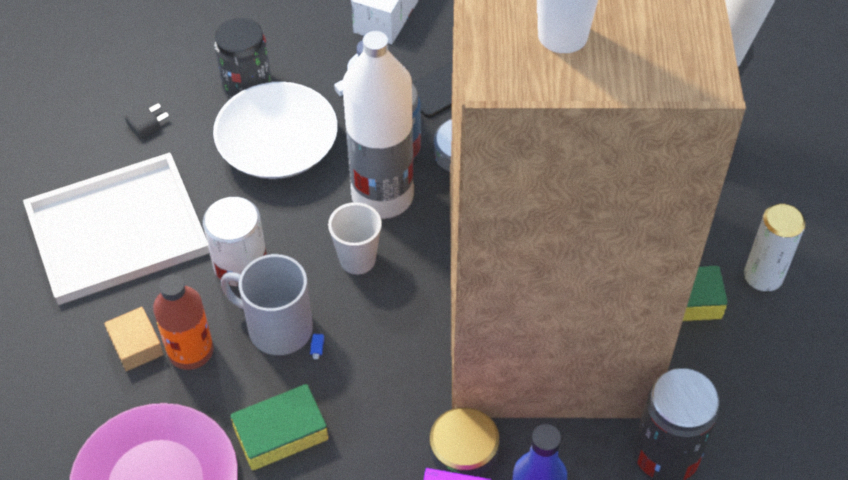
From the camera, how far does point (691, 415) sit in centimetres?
148.8

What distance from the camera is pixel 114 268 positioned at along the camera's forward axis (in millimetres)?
1790

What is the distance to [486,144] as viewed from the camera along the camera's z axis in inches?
48.01

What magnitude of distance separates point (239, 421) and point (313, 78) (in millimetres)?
608

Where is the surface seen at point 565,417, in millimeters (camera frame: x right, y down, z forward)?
(179, 225, 1659)

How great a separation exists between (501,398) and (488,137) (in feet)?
1.65

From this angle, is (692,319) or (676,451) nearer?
(676,451)

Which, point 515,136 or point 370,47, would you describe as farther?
point 370,47

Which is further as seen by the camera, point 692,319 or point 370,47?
point 692,319

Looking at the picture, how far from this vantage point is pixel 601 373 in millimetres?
1567

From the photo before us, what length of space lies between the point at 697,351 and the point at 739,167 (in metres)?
0.32

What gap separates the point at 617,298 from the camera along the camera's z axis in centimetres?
143.3

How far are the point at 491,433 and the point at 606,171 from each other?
477 mm

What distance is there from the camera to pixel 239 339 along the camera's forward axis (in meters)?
1.73

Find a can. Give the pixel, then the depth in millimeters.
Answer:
[464,442], 1601 millimeters

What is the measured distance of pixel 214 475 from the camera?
63.13 inches

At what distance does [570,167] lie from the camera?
1247 millimetres

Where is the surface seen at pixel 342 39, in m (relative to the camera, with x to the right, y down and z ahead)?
(-0.127, -0.313, 2.044)
